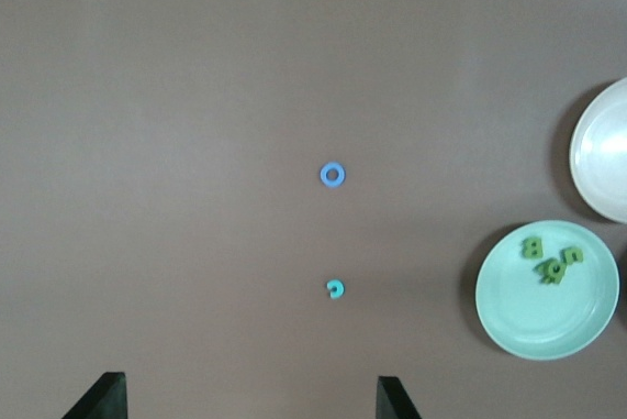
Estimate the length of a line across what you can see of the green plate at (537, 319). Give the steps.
Physical size ≈ 19.7 cm
Edge pixels: (547, 221), (547, 359)
Size in pixels = 359 − 221 = 138 px
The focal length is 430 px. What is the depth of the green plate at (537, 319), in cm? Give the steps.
Depth = focal length × physical size ÷ size in pixels = 430 × 19.7 ÷ 138 = 61.4 cm
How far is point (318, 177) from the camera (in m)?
0.60
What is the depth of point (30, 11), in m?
0.58
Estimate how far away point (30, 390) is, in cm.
64.6
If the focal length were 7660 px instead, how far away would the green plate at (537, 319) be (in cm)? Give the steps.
Depth = focal length × physical size ÷ size in pixels = 7660 × 19.7 ÷ 138 = 1093.5 cm
